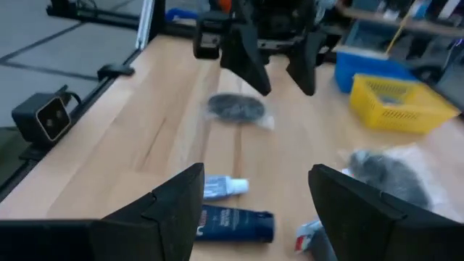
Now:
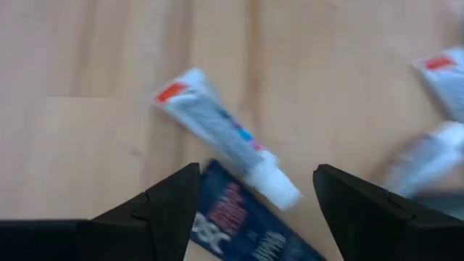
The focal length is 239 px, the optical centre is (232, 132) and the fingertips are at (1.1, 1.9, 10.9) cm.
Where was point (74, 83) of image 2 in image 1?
[138, 166]
